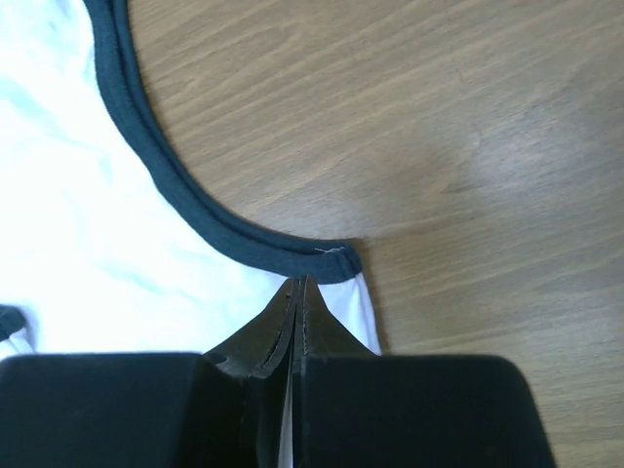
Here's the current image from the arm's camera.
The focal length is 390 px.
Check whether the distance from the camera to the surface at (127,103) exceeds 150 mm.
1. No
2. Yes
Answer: 2.
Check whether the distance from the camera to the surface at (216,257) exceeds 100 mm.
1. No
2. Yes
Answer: 2.
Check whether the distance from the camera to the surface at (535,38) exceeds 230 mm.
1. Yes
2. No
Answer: 2.
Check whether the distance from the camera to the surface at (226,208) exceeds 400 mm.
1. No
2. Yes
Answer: 1.
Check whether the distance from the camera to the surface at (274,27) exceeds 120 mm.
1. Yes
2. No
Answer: 1.
